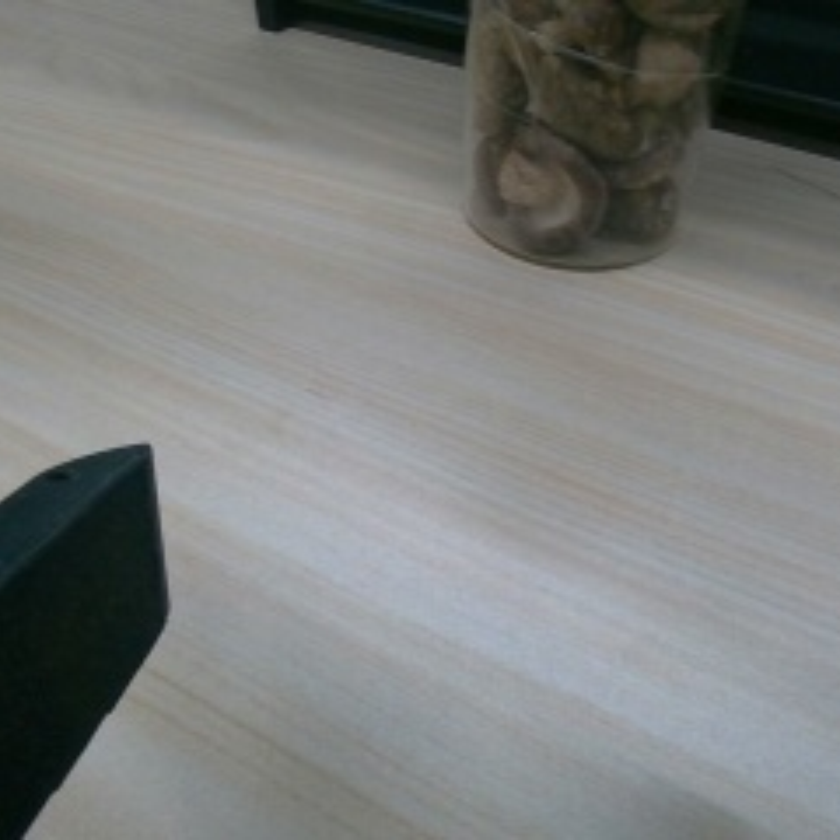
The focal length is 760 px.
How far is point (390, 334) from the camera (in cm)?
18.4
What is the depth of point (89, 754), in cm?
11.3
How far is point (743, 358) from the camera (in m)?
0.181
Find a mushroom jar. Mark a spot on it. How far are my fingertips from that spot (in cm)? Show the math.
Where the fingertips would meet: at (517, 478), depth ~ 11.2 cm
Mushroom jar: at (596, 71), depth ~ 17.3 cm
Forward = object depth - fingertip depth = 17.3 - 11.2 = 6.1 cm
Right of the fingertips ~ 2.3 cm
Down from the fingertips ~ -8.8 cm
Total distance = sqrt(forward**2 + right**2 + down**2) = sqrt(6.1**2 + 2.3**2 + (-8.8)**2) = 11.0 cm
